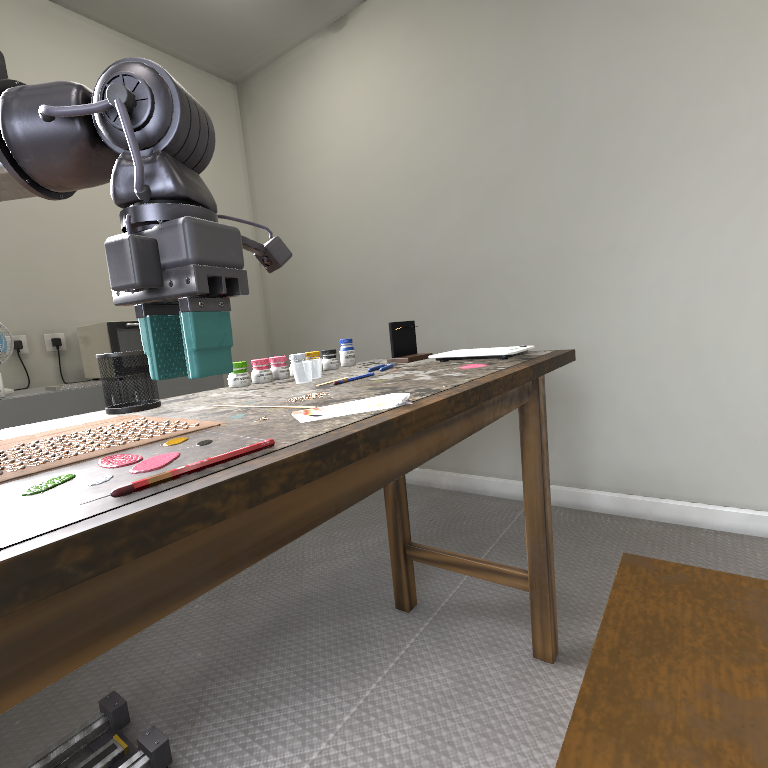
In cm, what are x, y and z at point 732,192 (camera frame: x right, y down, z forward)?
(124.2, -68.3, 157.4)

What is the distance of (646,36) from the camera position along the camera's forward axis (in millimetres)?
1646

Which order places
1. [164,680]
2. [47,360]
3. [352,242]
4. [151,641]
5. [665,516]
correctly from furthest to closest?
[352,242] → [47,360] → [665,516] → [151,641] → [164,680]

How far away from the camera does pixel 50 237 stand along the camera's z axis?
6.855 feet

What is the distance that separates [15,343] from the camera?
6.413ft

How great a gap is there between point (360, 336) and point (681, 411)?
1.647 m

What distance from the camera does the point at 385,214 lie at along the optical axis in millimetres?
2419

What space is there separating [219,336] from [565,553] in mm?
1714

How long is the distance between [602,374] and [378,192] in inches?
58.84

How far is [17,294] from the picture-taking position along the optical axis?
198.8 cm

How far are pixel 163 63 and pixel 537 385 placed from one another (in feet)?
9.401

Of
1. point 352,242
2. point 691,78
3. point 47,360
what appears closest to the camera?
point 691,78

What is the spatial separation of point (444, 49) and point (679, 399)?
190.1 centimetres

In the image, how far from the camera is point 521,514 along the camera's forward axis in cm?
205.4

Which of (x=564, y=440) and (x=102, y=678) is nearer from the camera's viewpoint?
(x=102, y=678)

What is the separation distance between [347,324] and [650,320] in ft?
5.223

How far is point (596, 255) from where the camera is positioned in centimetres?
185.5

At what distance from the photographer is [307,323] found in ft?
9.486

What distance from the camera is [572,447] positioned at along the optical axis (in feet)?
6.677

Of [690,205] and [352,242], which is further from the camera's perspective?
[352,242]

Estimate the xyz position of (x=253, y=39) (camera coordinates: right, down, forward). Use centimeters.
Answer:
(-73.8, -194.7, 249.6)

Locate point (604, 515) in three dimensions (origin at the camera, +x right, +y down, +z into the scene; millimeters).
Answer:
(981, 585, 1965)

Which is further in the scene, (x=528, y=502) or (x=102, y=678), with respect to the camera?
(x=102, y=678)
